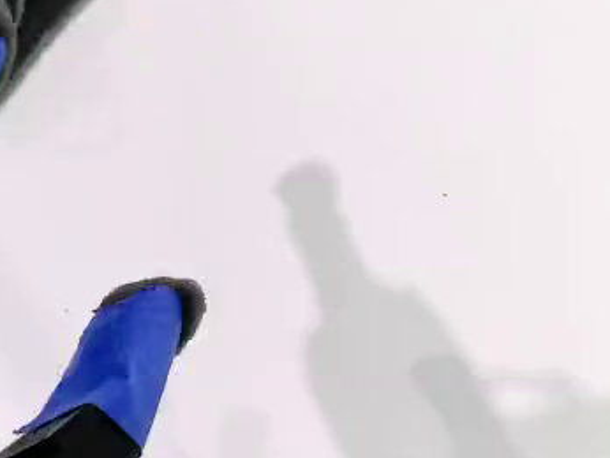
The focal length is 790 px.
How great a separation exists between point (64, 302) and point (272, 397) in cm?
7.8

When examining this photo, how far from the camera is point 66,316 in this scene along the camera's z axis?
0.264 metres

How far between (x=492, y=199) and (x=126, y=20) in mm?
128

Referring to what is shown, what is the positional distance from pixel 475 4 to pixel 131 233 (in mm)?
126

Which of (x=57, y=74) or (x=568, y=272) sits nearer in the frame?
(x=568, y=272)

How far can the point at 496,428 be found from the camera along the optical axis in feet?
0.731

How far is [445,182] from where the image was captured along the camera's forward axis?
21.7 cm

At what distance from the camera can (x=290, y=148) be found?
232 mm

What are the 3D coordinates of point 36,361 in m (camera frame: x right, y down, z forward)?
(-0.093, 0.046, 0.269)

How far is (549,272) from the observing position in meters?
0.210

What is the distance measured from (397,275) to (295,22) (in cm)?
7.7

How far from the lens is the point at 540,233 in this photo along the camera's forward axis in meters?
0.209

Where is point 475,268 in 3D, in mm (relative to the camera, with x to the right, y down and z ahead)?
(45, 10, 217)

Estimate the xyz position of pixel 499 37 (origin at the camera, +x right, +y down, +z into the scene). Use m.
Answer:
(0.048, -0.048, 0.203)

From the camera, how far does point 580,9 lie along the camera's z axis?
0.195m

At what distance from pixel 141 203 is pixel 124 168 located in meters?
0.014

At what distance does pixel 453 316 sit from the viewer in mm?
222

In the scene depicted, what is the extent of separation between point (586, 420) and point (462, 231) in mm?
56

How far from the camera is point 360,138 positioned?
0.733ft
